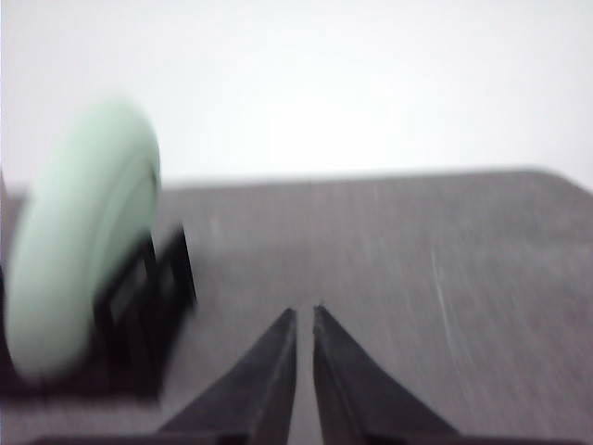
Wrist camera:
Input: Could you estimate how far the rack near <143, 314> is from the camera? Roughly is fine.
Output: 0.29m
Input: Could you estimate how far the pale green plate near <78, 246> is from the camera? Roughly is fine.
Output: 0.24m
Input: Could you estimate how far the surface at <354, 60> is from the camera? Roughly is fine.
Output: 0.66m
Input: Could you estimate how far the surface at <28, 288> is from the camera? Roughly is fine.
Output: 0.23m
